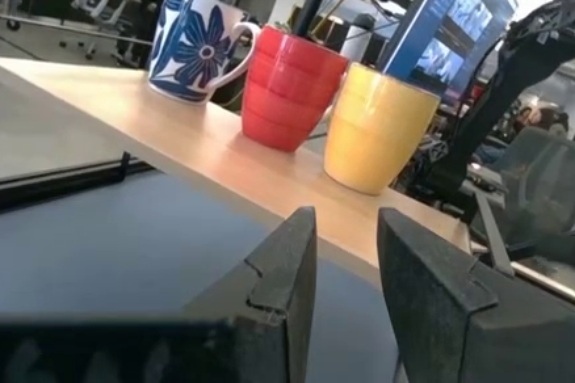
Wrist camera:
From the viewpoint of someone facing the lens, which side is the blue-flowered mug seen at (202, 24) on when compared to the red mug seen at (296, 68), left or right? right
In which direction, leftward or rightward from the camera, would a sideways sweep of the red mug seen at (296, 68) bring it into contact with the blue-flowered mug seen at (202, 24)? leftward
